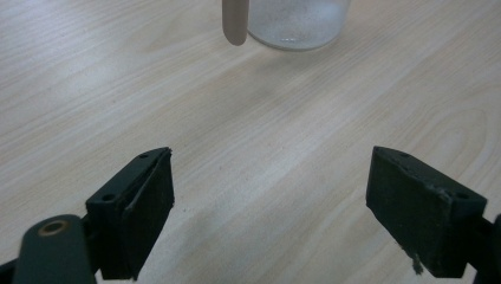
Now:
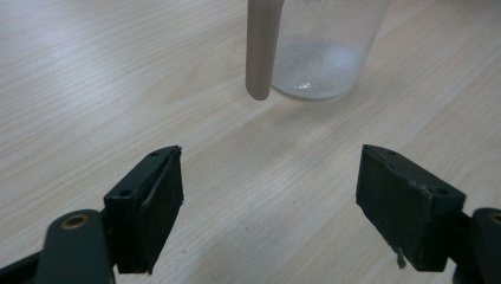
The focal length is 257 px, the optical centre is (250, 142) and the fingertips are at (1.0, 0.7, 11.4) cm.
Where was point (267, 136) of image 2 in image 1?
[246, 84]
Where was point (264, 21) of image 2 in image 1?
out of view
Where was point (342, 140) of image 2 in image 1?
[320, 88]
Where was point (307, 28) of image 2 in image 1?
out of view
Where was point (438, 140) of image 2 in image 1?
[416, 89]
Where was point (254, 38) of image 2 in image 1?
out of view
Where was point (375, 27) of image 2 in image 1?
out of view
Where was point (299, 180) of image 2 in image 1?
[275, 124]
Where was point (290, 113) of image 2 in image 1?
[270, 62]
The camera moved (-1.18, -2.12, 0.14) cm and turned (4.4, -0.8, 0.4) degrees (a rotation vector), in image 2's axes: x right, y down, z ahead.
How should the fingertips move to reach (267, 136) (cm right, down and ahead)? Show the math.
Match in image 1: (246, 84)
Lens distortion: small
With the camera's turn undone = (246, 84) rotated by (-4.4, 0.8, -0.4) degrees = (249, 104)
Disparity in y = 104 - 136 = -32 px
Pixels from centre = 104 - 142 = -38 px
Depth = (focal length * move down - pixels from centre * move ahead) / disparity = (257 * (-2.12) - (-38) * 0.14) / (-32) = (-544.84 - (-5.32)) / (-32) = -539.52 / (-32) = 16.9 cm
Right of the camera = (x - centre x) * depth / focal length = (267 - 250) * 16.9 / 257 = 1.1 cm
Down from the camera = (y - centre y) * depth / focal length = (136 - 142) * 16.9 / 257 = -0.4 cm
From the fingertips = (right, down, depth) - fingertips = (1.1, -0.4, 16.9) - (1.0, 0.7, 11.4) = (0.1, -1.1, 5.5) cm
Would the fingertips close on that exact spot? no
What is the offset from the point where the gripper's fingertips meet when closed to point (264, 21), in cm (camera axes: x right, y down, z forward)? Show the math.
Match in image 1: out of view, so can't triangulate
Depth ≈ 12.4 cm
Right of the camera = (x - centre x) * depth / focal length = (264 - 250) * 12.4 / 257 = 0.7 cm
Down from the camera = (y - centre y) * depth / focal length = (21 - 142) * 12.4 / 257 = -5.8 cm
From the fingertips = (right, down, depth) - fingertips = (0.7, -5.8, 12.4) - (1.0, 0.7, 11.4) = (-0.3, -6.5, 1.0) cm
Would the fingertips close on that exact spot? no
